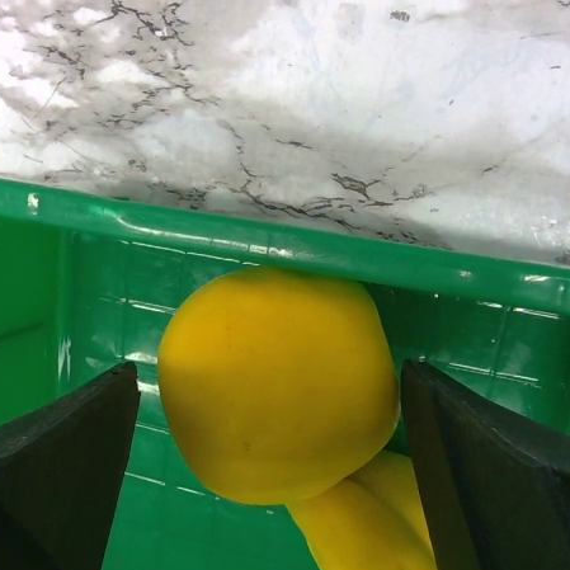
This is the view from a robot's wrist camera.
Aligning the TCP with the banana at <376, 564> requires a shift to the right.
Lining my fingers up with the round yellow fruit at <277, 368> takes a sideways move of 0.2cm right.
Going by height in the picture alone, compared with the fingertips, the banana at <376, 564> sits lower.
